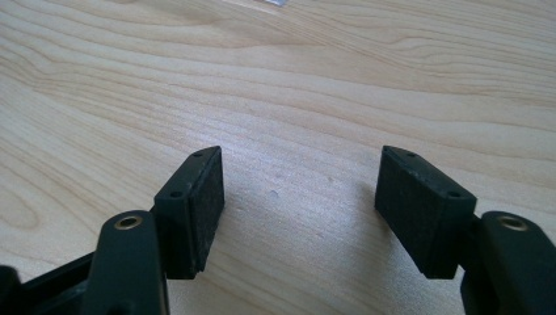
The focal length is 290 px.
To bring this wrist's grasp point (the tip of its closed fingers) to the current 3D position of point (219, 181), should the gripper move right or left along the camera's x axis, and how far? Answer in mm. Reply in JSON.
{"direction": "left", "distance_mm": 28}

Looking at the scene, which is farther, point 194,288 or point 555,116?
point 555,116

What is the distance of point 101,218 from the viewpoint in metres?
0.109

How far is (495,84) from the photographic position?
138 mm

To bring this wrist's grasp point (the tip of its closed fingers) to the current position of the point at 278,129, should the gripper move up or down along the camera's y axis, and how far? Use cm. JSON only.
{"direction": "up", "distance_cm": 1.9}

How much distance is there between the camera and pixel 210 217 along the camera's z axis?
0.264ft

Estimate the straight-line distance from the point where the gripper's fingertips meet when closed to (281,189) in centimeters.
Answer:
1.0

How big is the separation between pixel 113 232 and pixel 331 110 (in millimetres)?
100

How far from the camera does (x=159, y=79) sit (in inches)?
5.62

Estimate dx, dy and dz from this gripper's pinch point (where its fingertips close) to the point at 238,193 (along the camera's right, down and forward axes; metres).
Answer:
(-0.024, 0.008, 0.001)

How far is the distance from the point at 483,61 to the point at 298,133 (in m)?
0.106

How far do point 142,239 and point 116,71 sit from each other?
0.120 metres

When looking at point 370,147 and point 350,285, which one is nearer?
point 350,285

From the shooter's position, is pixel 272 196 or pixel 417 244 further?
pixel 272 196

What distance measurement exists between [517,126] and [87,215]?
18.5cm

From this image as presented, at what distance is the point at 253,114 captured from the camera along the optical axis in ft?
0.431

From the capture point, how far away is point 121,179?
0.117 meters

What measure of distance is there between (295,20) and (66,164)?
136 mm

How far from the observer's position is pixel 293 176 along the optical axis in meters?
0.116

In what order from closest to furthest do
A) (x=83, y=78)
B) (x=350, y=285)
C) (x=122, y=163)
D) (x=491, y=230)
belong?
(x=491, y=230)
(x=350, y=285)
(x=122, y=163)
(x=83, y=78)

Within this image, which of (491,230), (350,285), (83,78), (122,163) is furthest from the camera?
(83,78)

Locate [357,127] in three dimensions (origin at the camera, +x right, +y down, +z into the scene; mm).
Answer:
(36, -13, 127)

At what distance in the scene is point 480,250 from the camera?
60 millimetres

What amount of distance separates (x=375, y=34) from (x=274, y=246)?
0.125 metres

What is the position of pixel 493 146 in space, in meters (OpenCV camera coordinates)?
(0.093, -0.005, 0.121)

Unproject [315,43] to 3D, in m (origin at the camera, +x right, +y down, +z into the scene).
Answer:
(0.020, -0.061, 0.153)

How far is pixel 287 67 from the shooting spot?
0.145 m
